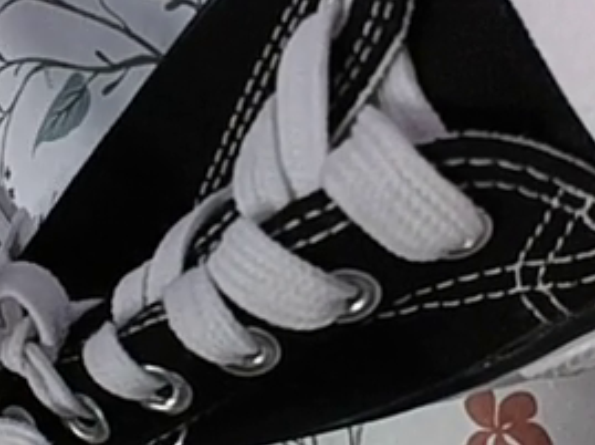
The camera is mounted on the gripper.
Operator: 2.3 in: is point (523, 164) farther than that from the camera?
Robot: Yes
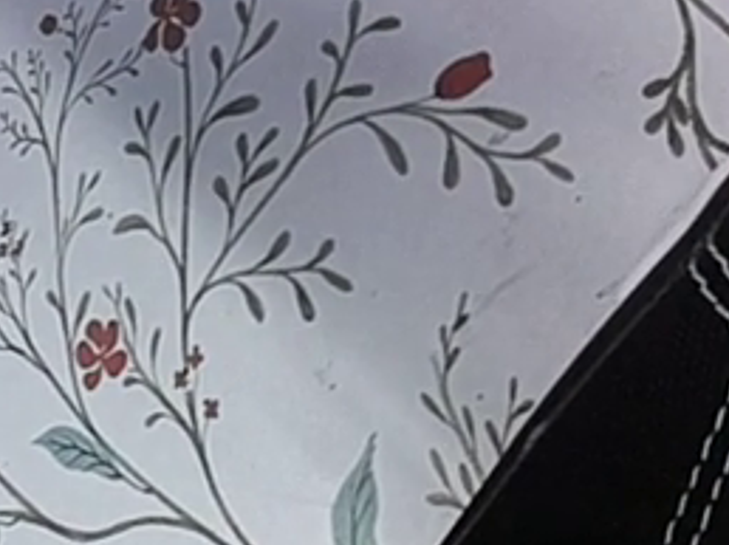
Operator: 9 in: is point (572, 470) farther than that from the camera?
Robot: No
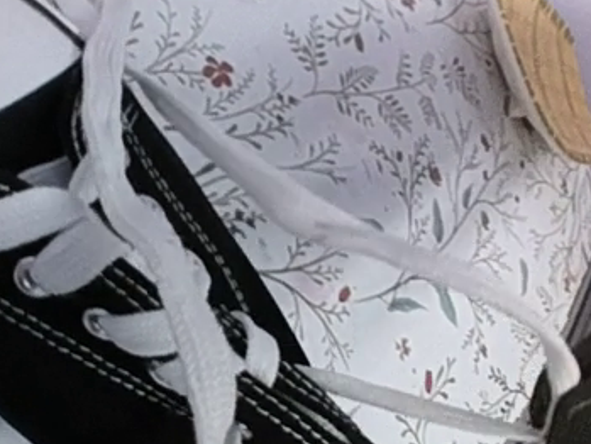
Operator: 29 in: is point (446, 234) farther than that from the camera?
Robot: No
